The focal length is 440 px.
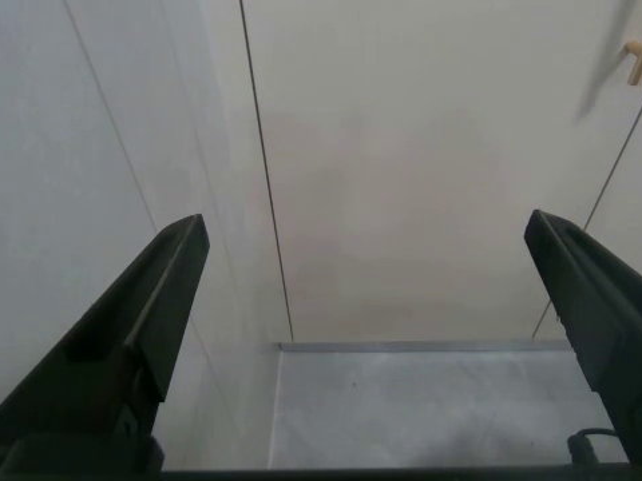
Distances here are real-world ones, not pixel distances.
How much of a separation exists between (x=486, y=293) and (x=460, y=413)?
0.24 m

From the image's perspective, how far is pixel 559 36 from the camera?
367mm

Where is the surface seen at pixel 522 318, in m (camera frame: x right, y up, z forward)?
(0.317, -0.123, 0.667)

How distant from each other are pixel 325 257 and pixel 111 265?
372 millimetres

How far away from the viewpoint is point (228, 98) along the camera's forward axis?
1.406 feet

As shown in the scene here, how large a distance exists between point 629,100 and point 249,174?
1.283 ft

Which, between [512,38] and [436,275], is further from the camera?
[436,275]

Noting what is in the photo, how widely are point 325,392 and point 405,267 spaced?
0.951 ft

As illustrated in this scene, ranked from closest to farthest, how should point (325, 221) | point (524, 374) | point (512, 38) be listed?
point (512, 38), point (325, 221), point (524, 374)

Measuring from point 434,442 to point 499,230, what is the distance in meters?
0.38

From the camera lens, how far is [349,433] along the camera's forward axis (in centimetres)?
69.9

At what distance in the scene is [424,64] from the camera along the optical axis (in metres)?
0.39

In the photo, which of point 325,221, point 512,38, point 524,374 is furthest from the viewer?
point 524,374

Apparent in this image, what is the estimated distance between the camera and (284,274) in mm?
603

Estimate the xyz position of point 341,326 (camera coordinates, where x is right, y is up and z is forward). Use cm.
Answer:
(3.3, -13.6, 68.3)

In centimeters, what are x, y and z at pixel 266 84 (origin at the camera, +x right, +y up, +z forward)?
(-5.1, 14.7, 41.3)

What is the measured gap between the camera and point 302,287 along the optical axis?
621mm

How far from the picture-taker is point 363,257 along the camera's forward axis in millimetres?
574

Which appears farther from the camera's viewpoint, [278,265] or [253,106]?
[278,265]

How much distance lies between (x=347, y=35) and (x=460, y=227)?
10.61 inches

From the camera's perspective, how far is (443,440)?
689 millimetres

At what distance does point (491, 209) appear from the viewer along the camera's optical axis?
1.668 feet
